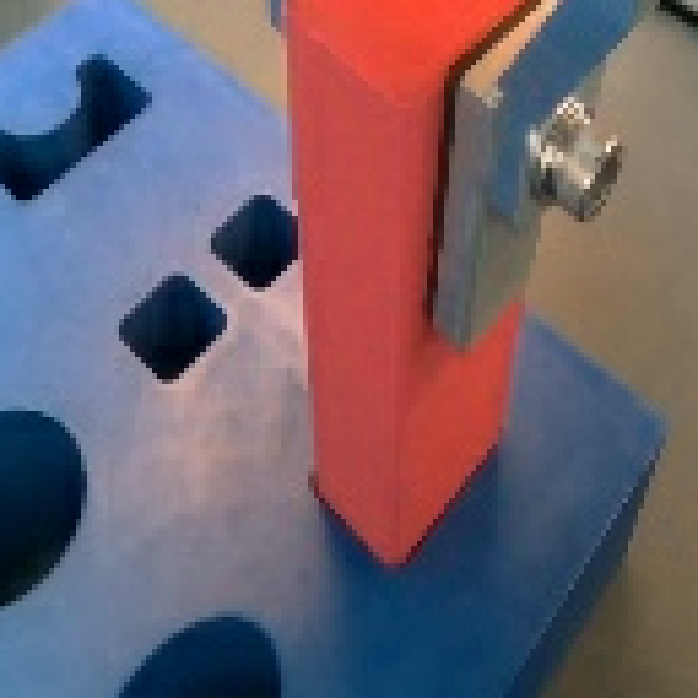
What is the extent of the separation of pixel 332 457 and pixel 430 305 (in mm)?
49

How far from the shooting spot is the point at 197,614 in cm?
18.7

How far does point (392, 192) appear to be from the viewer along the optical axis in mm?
125

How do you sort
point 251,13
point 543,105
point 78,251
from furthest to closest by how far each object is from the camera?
point 251,13
point 78,251
point 543,105

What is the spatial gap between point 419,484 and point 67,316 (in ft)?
0.356

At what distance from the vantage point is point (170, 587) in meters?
0.190

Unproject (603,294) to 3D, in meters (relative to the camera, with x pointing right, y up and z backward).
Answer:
(0.090, 0.014, -0.301)

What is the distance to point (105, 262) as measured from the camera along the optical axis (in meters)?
0.241

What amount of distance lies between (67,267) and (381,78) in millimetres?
150

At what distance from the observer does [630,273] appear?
0.306m

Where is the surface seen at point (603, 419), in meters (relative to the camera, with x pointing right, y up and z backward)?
(0.064, -0.013, -0.213)

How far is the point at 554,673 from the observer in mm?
230

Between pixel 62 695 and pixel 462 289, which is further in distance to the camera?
pixel 62 695

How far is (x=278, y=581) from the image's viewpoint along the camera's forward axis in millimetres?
191

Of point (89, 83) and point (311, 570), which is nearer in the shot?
point (311, 570)

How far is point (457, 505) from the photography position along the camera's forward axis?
7.88 inches

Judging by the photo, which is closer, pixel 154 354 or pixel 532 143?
pixel 532 143

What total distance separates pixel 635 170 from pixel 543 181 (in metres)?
0.237

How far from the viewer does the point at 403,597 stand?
0.189 metres

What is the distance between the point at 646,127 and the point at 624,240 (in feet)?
0.173

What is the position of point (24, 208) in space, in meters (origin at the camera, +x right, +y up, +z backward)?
(-0.096, 0.031, -0.252)

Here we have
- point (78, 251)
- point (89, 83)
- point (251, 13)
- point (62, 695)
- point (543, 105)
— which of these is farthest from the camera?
point (251, 13)

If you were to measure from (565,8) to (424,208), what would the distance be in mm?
36
